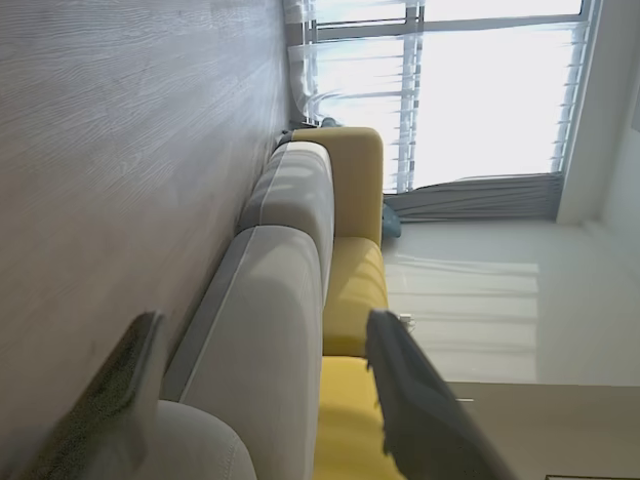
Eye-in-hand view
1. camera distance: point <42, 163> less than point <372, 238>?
Yes
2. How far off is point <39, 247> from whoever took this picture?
Roughly 0.74m
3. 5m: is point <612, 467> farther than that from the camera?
No
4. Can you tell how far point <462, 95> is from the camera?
Roughly 3.98m
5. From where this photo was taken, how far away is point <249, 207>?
Roughly 2.04m
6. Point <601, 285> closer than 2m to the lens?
No
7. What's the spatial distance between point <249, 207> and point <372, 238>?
Roughly 1.31m
